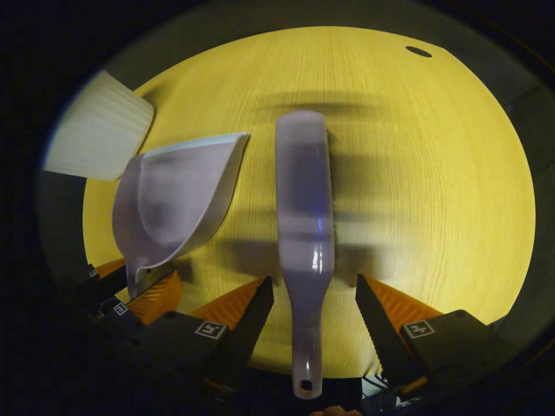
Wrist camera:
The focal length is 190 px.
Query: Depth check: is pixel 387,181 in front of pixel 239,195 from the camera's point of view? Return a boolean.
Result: true
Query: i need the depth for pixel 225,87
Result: 0.193m
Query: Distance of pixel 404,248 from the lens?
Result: 0.124m
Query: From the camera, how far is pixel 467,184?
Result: 0.106m
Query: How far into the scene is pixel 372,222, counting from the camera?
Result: 0.135m
